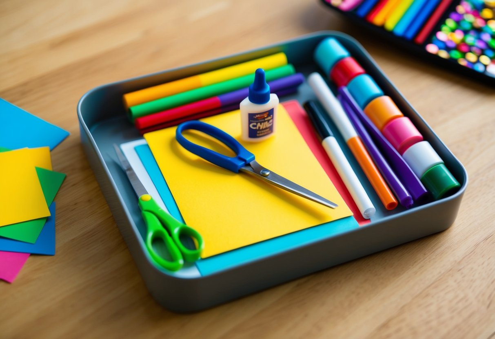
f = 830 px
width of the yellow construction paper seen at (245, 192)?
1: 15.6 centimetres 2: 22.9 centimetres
1
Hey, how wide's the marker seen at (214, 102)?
1.1 centimetres.
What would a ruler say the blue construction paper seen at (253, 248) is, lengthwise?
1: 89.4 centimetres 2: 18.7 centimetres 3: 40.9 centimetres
2
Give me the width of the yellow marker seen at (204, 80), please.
1.1 centimetres.
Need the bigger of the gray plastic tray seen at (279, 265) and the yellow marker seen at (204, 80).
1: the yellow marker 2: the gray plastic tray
2
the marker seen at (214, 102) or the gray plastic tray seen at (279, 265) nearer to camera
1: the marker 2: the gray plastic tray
2
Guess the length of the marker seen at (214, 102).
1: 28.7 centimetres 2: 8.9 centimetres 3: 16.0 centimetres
3
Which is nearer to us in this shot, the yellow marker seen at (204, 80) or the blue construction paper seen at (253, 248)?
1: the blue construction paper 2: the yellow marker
1
